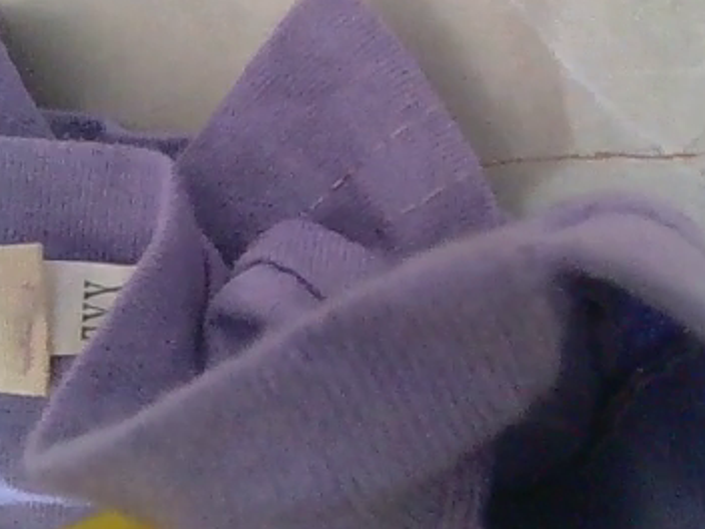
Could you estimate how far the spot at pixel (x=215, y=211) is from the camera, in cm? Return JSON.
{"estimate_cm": 8.8}
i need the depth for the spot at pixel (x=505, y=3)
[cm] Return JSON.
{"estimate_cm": 7.5}
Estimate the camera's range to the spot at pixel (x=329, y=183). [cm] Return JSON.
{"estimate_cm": 8.3}
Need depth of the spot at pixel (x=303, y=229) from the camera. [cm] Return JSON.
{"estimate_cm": 8.0}
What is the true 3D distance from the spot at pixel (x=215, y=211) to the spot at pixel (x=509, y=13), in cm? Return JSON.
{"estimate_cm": 3.8}
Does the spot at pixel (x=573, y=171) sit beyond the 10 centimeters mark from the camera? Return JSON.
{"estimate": false}
